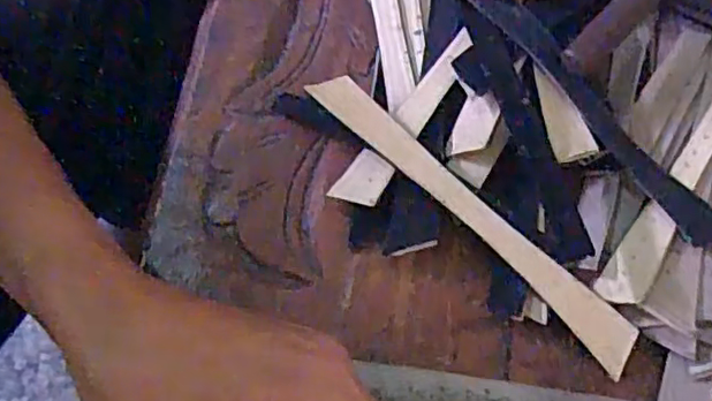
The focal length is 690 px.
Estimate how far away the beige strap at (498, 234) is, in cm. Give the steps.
Edges: (332, 79), (628, 358)
Physical span ≈ 18.7 cm
Span in the image = √((628 − 332)² + (358 − 79)²) = 407 px
Distance from the camera = focal length × physical span / span in the image = 690 × 18.7 / 407 = 31.7 cm
